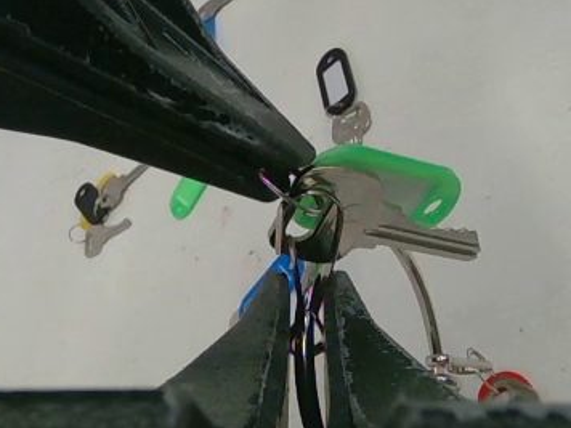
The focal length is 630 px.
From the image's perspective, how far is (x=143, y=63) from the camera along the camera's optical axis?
0.312ft

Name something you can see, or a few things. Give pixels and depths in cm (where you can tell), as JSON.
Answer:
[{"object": "keyring", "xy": [421, 300]}, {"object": "green-capped key", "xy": [392, 183], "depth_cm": 13.5}, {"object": "red-capped key", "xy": [507, 387], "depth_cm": 23.5}]

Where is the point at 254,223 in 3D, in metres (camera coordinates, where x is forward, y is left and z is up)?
(0.368, 0.018, -0.006)

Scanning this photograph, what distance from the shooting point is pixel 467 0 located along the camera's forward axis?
1.048 ft

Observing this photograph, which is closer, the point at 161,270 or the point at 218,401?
the point at 218,401

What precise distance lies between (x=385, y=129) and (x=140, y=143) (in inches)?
9.37

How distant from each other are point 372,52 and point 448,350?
17.7cm

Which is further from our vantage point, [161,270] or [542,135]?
[161,270]

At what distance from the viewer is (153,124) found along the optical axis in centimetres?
10.2

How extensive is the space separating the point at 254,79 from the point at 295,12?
2.06 inches

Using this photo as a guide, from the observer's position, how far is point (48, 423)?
3.4 cm

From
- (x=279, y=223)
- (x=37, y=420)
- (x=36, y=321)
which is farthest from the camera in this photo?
(x=36, y=321)

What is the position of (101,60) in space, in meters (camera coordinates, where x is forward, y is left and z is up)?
(0.093, 0.027, 0.022)

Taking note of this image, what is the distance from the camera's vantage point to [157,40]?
111 millimetres

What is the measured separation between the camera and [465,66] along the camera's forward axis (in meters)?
0.30

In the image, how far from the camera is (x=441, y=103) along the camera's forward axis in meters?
0.31

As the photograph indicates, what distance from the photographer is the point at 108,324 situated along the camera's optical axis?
1.414 ft

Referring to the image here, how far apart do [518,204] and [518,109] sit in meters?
0.05
